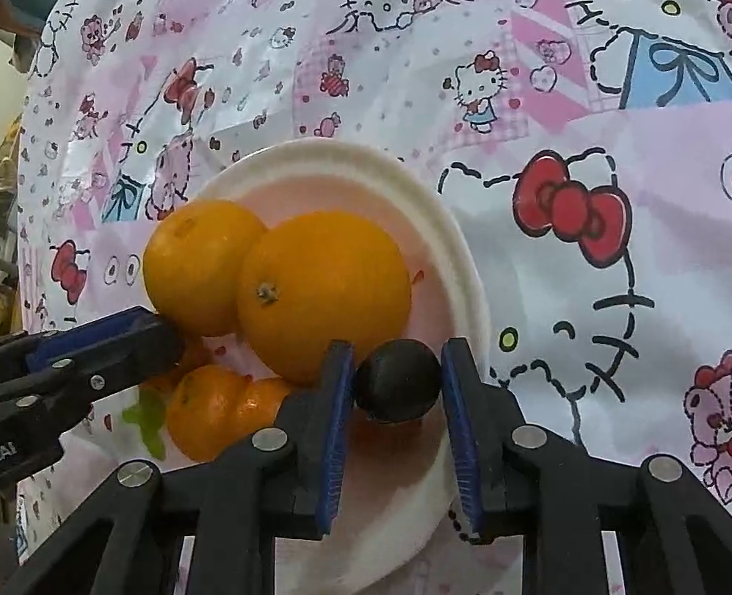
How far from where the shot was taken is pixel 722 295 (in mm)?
103

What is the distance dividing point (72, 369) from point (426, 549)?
0.128m

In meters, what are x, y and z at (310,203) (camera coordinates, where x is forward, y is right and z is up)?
(0.196, -0.025, 0.041)

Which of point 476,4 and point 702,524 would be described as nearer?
point 702,524

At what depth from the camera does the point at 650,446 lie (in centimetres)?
11.3

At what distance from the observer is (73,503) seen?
0.765 feet

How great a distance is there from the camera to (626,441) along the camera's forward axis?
4.55 inches

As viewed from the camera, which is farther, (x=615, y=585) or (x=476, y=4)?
(x=476, y=4)

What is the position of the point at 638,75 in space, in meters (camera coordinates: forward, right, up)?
(0.128, 0.099, 0.078)

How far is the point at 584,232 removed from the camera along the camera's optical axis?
0.128 metres

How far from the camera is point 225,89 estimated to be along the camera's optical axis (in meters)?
0.236

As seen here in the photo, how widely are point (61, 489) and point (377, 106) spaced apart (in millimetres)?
314

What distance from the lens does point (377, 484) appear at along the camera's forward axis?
151 millimetres

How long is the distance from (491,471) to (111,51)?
1.532ft

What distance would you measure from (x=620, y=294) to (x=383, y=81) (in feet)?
0.468

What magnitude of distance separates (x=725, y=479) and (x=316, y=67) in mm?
245

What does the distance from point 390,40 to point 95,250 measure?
0.763 ft

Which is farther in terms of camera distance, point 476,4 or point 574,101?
point 476,4

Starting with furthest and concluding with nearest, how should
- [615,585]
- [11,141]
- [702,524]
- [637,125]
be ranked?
[11,141]
[637,125]
[615,585]
[702,524]

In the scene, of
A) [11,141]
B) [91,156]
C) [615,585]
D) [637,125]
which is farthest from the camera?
[11,141]

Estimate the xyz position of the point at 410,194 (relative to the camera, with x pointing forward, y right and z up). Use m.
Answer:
(0.159, 0.016, 0.037)

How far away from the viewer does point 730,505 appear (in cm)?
9.9

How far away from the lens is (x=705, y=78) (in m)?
0.113
